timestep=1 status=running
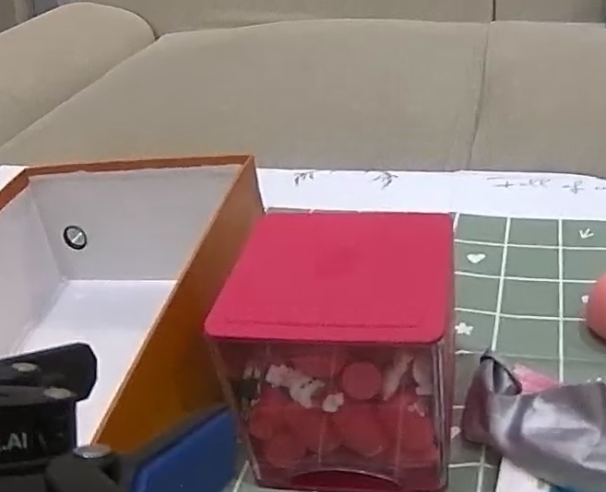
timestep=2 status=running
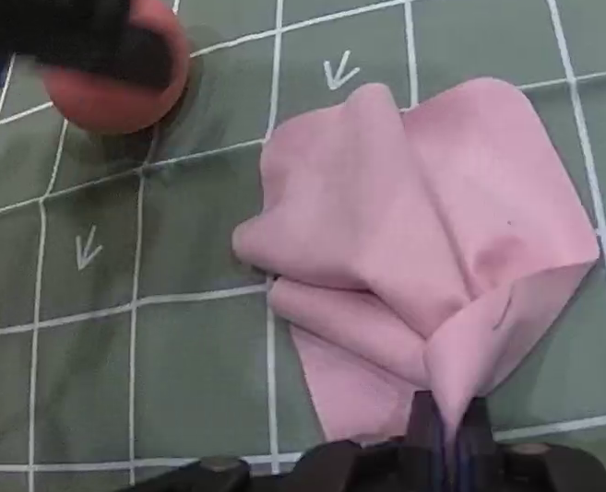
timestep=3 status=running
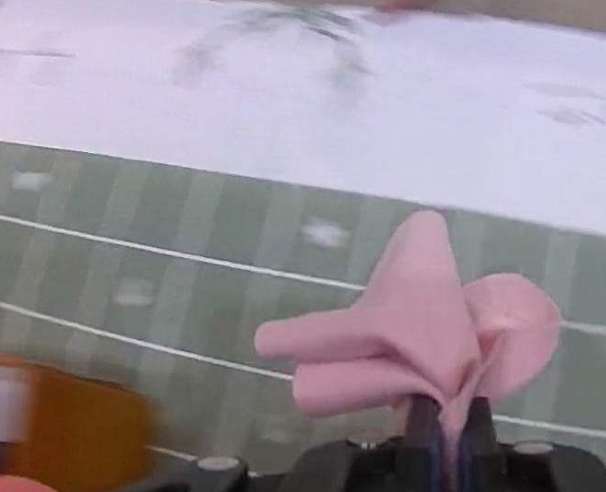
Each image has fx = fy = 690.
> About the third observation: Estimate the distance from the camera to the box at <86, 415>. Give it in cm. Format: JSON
{"answer_cm": 26.2}
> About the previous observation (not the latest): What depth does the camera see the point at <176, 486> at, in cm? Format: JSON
{"answer_cm": 8.5}
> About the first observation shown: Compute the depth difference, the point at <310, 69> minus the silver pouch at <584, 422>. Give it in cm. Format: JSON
{"answer_cm": 72.3}
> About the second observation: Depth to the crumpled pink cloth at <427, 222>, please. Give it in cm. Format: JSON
{"answer_cm": 15.5}
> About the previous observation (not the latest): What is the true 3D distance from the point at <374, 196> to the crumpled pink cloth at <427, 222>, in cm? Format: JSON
{"answer_cm": 1.5}
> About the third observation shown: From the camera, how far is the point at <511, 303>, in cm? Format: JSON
{"answer_cm": 14.5}
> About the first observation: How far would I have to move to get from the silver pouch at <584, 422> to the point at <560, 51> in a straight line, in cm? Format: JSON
{"answer_cm": 79.5}
